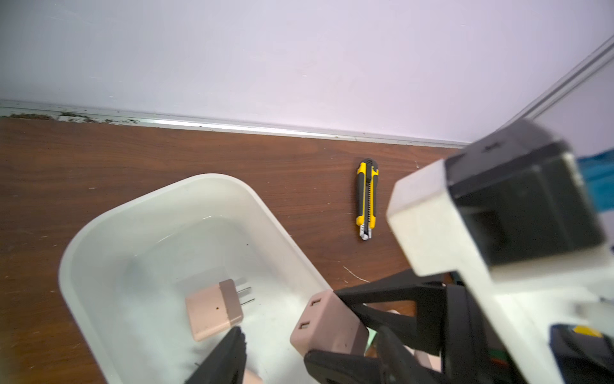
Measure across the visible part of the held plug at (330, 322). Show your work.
Real size ~ 4.7 cm
Opposite edges: (297, 324), (361, 322)
Apparent size = sqrt((361 - 297)**2 + (324 - 322)**2) = 64 px
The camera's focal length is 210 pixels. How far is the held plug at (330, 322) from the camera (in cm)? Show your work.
Distance from the camera = focal length * real size / apparent size = 210 * 4.7 / 64 = 15.4 cm
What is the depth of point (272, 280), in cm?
26.2
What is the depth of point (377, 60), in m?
0.359
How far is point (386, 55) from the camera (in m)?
0.356
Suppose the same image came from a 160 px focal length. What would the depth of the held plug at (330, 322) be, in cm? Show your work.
Distance from the camera = focal length * real size / apparent size = 160 * 4.7 / 64 = 11.8 cm
